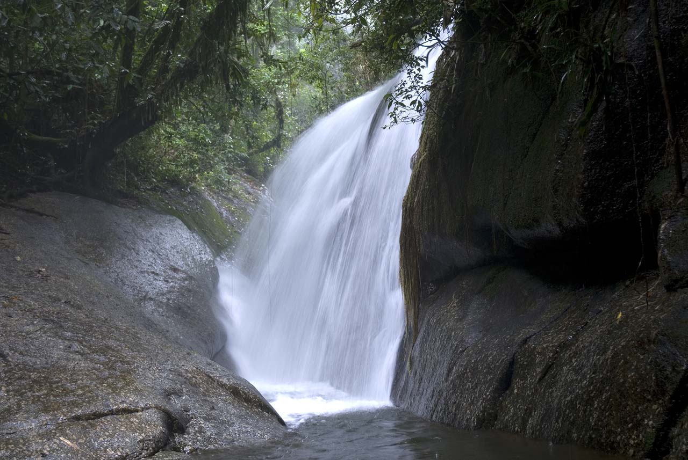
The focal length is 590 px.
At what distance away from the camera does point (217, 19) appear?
328 inches

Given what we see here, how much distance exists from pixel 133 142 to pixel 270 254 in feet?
12.1

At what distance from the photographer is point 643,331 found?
360cm

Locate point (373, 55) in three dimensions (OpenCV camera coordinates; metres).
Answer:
(0.50, -2.98, 10.10)

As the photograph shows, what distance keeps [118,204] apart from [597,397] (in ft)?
28.7

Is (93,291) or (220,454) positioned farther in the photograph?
(93,291)

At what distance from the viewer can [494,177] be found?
222 inches

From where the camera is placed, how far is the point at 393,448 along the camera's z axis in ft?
14.5

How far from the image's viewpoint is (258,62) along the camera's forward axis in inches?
716

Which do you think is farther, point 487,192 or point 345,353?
point 345,353

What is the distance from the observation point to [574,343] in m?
4.24

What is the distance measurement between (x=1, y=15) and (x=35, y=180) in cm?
350

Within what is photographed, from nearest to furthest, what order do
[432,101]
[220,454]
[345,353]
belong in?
[220,454]
[432,101]
[345,353]

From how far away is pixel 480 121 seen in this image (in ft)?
19.8

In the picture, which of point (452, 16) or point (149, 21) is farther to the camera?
point (149, 21)

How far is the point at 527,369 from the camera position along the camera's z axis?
455cm

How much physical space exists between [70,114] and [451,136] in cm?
669

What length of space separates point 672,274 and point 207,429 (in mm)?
3415

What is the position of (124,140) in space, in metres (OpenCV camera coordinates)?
(-3.70, -1.51, 9.99)

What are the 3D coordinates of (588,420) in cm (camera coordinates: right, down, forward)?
(153, 120, 372)

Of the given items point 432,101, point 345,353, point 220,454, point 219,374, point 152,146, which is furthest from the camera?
point 152,146

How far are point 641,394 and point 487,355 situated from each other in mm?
1797

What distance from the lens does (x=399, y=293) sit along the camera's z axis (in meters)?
8.57
